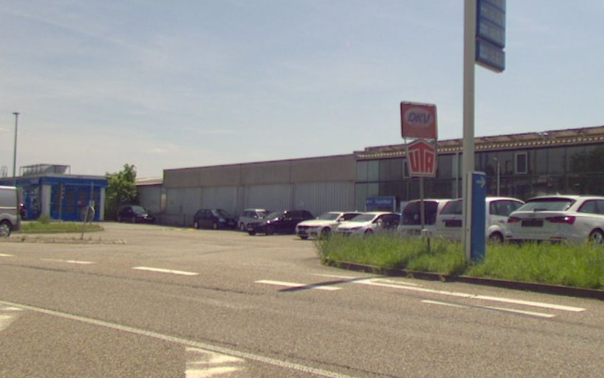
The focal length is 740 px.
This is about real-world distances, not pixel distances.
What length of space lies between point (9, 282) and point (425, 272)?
629 cm

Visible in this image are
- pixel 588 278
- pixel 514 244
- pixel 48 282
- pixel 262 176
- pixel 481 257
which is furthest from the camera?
pixel 262 176

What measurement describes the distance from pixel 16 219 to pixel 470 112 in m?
19.7

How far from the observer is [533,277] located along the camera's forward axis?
1013 centimetres

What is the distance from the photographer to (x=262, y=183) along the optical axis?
2015 inches

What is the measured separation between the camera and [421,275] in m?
11.4

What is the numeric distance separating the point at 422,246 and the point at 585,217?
4.14 meters

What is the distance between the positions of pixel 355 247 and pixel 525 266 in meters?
4.32

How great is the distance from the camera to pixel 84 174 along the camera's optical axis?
209 ft

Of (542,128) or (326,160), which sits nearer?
(542,128)

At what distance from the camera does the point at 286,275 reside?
11.3 m

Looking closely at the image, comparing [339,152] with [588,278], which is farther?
[339,152]

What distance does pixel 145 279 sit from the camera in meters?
11.2

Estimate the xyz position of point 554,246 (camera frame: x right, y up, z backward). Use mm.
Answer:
(4367, -961, -12864)

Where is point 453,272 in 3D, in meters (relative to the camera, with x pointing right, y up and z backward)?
(2.30, -1.23, -11.26)

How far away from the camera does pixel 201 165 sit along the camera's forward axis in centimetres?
5746

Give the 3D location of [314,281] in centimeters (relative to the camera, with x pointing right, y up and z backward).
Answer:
(17, -127, -1054)

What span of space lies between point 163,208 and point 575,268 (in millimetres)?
55687

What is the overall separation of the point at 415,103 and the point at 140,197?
173 ft

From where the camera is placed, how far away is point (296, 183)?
158 feet

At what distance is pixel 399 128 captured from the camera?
16.0 meters

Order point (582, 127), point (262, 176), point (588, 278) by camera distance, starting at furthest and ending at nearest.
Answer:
point (262, 176), point (582, 127), point (588, 278)

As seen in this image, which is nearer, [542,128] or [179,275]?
[179,275]
